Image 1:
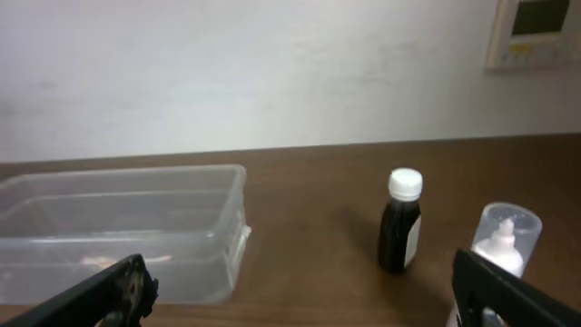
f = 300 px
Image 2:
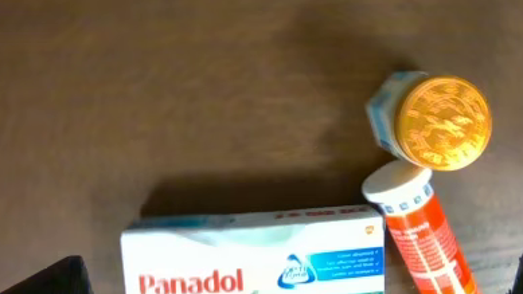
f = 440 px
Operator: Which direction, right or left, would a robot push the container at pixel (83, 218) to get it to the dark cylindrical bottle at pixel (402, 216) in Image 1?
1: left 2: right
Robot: 2
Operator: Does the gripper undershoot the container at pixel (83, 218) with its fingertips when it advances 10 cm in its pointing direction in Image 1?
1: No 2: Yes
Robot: 2
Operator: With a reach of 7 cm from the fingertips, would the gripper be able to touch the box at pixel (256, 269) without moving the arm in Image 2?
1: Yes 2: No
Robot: 2
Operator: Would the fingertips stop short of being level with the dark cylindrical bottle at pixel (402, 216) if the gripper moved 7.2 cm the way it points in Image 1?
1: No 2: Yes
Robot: 2
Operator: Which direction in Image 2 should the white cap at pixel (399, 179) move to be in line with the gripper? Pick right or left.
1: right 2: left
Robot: 2
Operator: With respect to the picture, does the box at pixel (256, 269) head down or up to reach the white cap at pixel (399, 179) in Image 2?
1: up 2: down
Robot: 1
